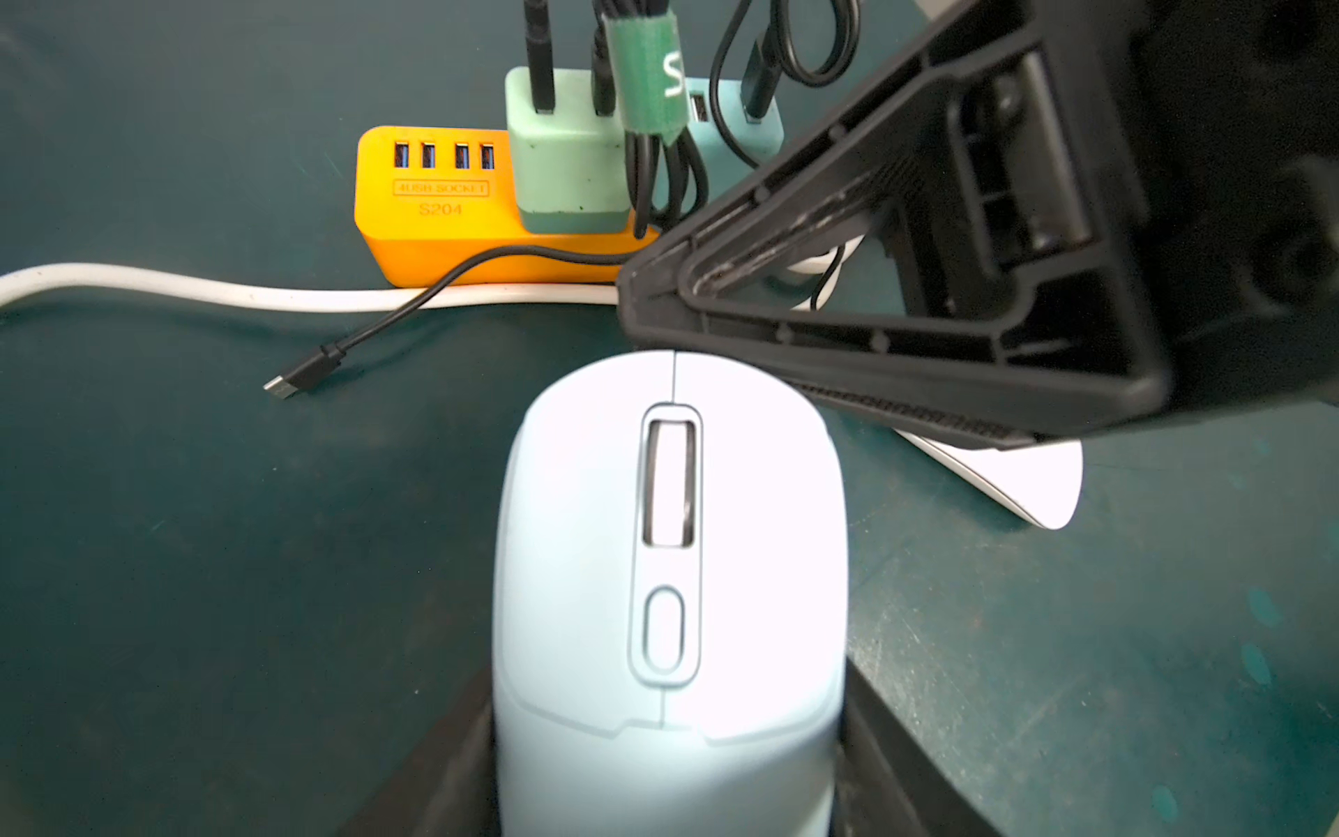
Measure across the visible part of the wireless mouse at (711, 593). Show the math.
Real span: about 5.5 cm
Opposite edges: (494, 593), (846, 593)
Apparent span = 846 - 494 = 352 px
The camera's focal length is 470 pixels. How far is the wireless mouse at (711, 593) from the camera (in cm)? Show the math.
Depth = focal length * real span / apparent span = 470 * 5.5 / 352 = 7.3 cm
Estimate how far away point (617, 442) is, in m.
0.077
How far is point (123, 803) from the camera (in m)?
0.130
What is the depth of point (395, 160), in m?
0.169
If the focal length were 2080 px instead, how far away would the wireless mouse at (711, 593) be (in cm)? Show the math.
Depth = focal length * real span / apparent span = 2080 * 5.5 / 352 = 32.5 cm
